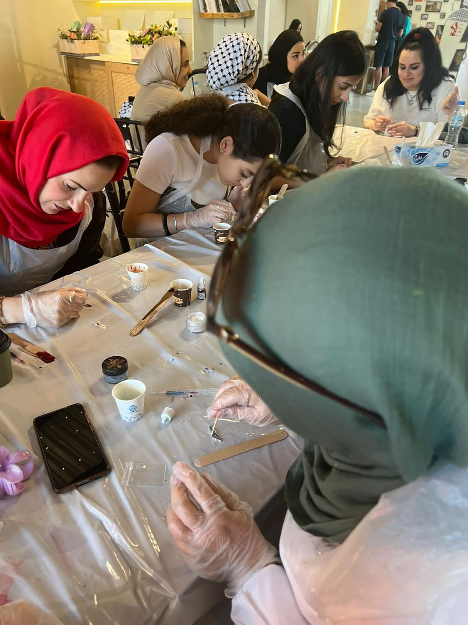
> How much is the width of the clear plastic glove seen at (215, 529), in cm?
9.8
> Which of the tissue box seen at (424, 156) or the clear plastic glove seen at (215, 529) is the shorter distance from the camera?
clear plastic glove
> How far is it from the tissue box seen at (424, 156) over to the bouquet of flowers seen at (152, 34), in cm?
234.5
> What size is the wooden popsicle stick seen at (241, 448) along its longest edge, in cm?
13.7
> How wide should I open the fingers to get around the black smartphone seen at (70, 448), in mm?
77
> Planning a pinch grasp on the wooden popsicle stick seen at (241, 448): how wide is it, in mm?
16
